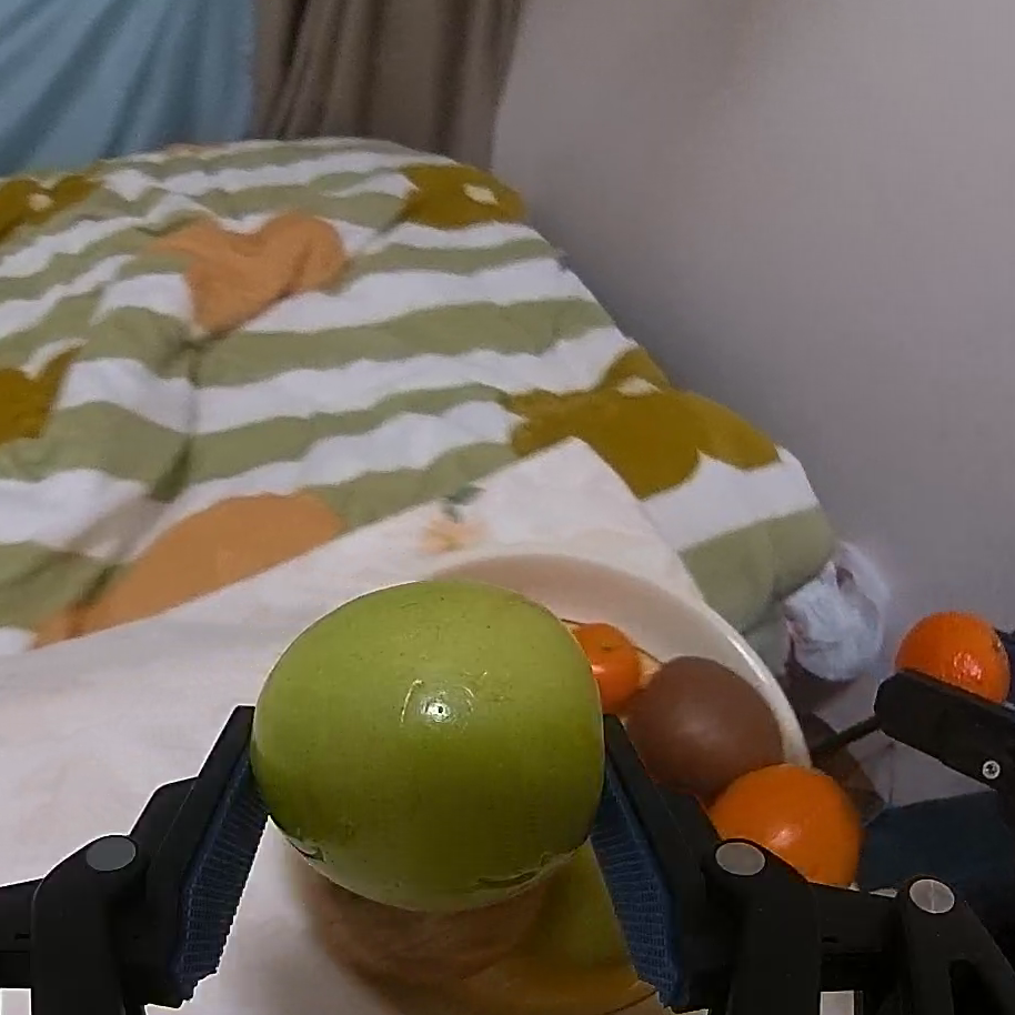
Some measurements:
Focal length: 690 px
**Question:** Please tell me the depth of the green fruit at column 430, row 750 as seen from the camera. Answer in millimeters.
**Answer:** About 82 millimeters from the camera.

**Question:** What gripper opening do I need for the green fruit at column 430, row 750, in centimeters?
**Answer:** 4.9 centimeters

